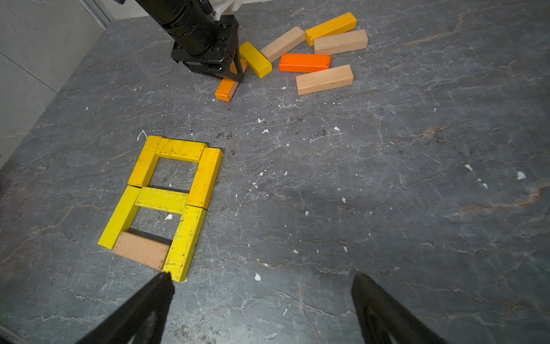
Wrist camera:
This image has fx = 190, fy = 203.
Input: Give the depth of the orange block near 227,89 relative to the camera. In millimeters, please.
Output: It's about 358 millimeters away.
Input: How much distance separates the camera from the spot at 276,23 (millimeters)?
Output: Estimated at 431 millimeters.
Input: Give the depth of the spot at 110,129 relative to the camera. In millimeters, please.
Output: The depth is 406 millimeters.
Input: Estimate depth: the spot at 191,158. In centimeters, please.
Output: About 31.2 centimeters from the camera.
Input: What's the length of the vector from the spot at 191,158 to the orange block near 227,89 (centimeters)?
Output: About 14.1 centimeters.
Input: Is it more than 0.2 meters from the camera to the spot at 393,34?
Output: Yep
